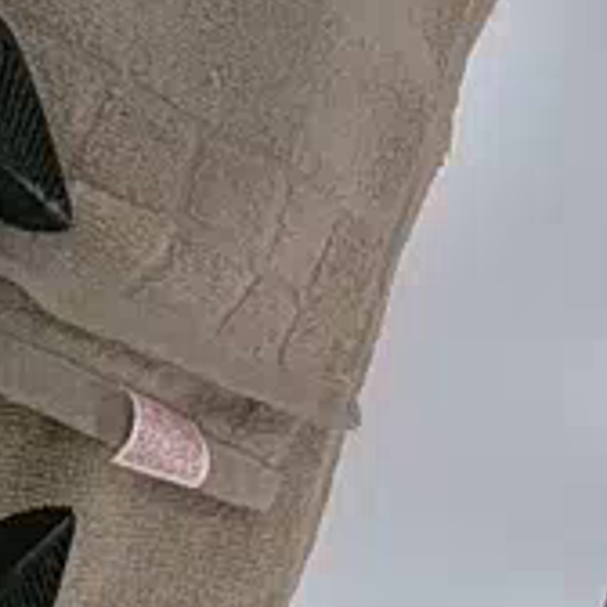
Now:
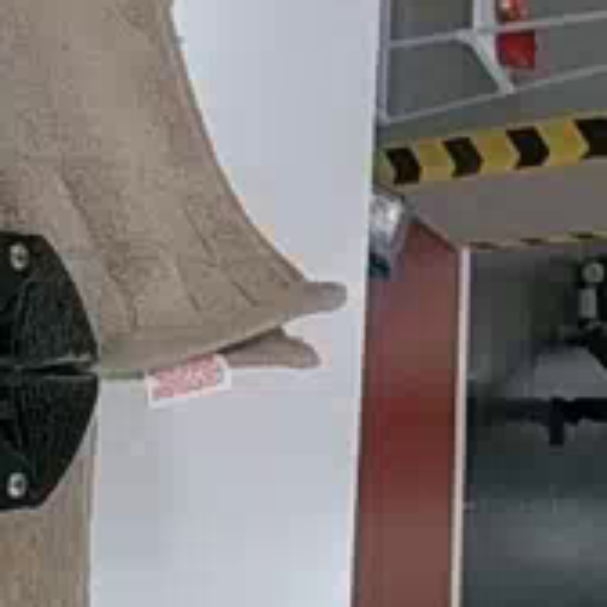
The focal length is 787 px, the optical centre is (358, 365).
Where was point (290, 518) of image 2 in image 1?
out of view
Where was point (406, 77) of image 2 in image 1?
out of view
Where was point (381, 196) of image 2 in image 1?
out of view
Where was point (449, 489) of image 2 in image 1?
out of view
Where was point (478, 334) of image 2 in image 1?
out of view
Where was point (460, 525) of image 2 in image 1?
out of view
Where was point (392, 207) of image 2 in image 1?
out of view
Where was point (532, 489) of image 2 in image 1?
out of view
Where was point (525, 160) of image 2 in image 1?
out of view
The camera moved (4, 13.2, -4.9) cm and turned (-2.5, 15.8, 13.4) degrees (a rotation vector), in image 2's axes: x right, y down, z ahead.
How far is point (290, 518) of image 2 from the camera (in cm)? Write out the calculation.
Same point in image 1: out of view, so can't triangulate
Estimated depth: about 48.3 cm
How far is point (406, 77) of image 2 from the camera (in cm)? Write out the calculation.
Same point in image 1: out of view, so can't triangulate
Estimated depth: about 228.5 cm
